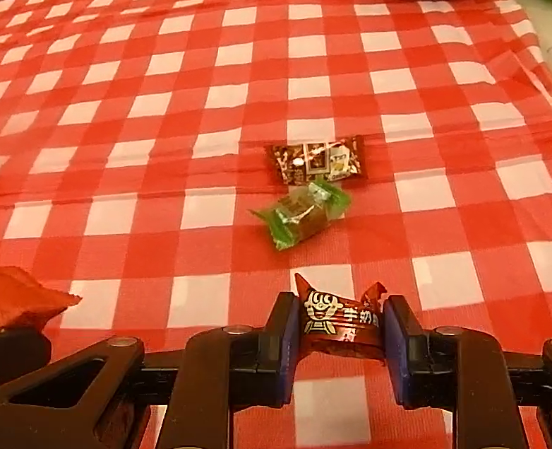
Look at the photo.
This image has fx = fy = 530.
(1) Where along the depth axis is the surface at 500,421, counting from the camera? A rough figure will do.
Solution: 0.06 m
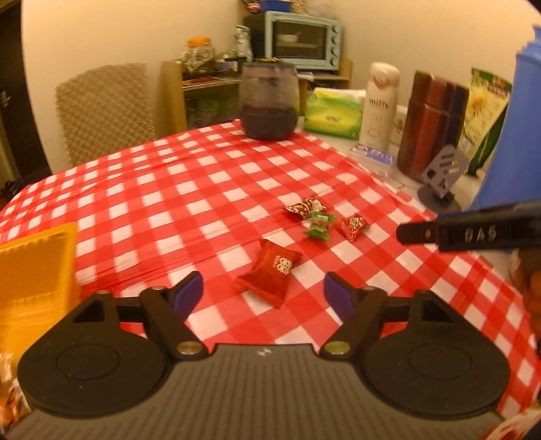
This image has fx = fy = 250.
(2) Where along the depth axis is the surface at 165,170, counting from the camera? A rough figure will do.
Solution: 0.40 m
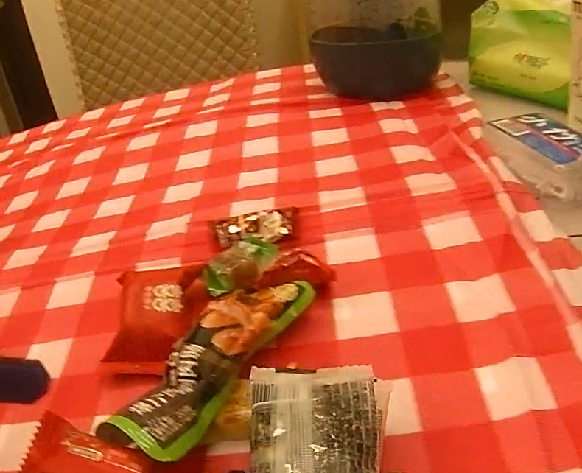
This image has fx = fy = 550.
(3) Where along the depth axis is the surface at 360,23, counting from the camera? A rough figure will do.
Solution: 0.46 m
